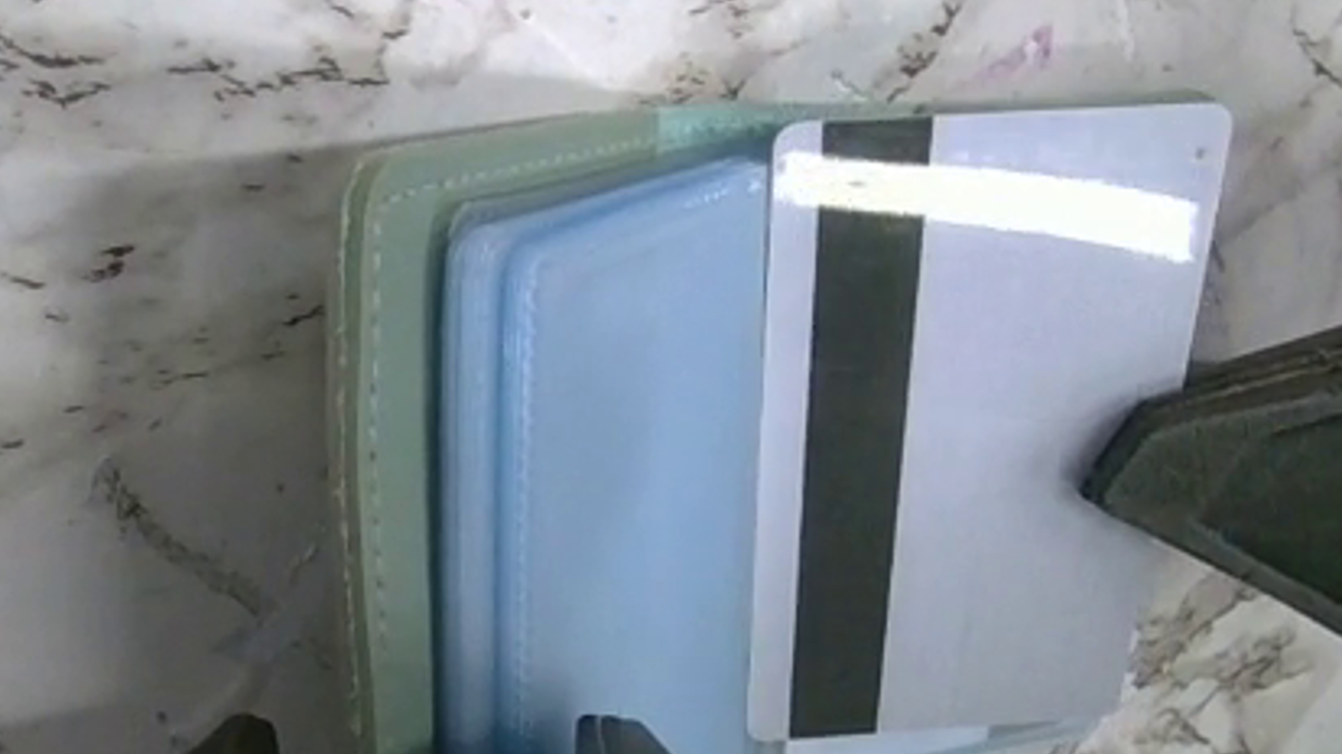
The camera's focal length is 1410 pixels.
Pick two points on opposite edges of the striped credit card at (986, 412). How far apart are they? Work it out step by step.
True size ≈ 8.2 cm
Endpoints: (973, 726), (1000, 115)
Size in the image = √((1000 − 973)² + (726 − 115)²) = 612 px
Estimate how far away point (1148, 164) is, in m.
0.169
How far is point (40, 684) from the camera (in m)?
0.142
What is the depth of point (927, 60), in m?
0.189
